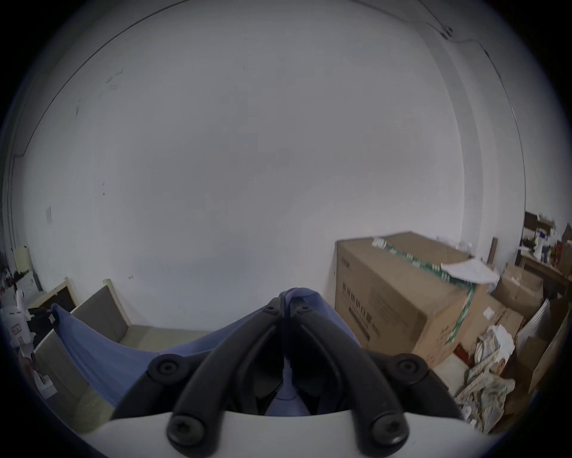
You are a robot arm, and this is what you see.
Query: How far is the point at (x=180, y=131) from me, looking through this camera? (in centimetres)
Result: 64.1cm
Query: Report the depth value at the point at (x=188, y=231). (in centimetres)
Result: 75.7cm
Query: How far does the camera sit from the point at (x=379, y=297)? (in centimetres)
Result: 49.6cm
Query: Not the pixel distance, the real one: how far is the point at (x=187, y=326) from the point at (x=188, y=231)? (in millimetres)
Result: 660mm
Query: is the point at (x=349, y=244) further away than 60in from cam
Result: no
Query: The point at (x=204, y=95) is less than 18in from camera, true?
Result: no
